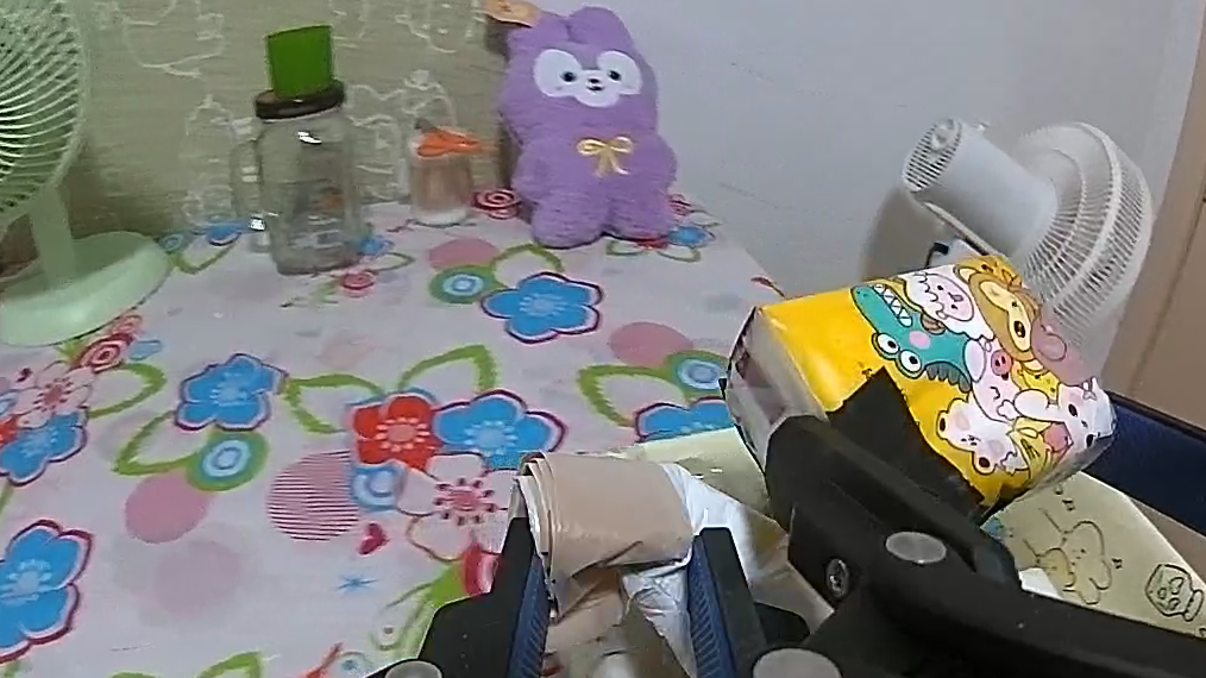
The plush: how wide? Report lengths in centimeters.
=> Around 12.0 cm, I'd say.
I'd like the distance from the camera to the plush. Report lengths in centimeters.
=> 56.3 cm.
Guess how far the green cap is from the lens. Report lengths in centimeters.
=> Somewhere near 45.9 cm.
